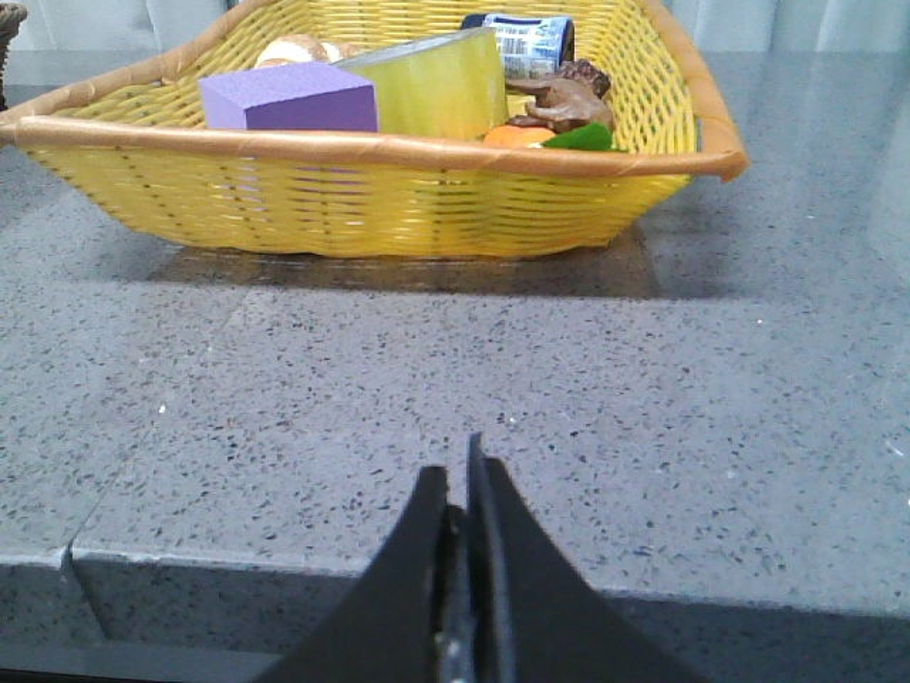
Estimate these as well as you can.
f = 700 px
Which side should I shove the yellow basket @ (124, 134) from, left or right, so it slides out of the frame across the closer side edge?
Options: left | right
right
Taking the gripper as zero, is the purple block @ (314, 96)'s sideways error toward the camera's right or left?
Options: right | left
left
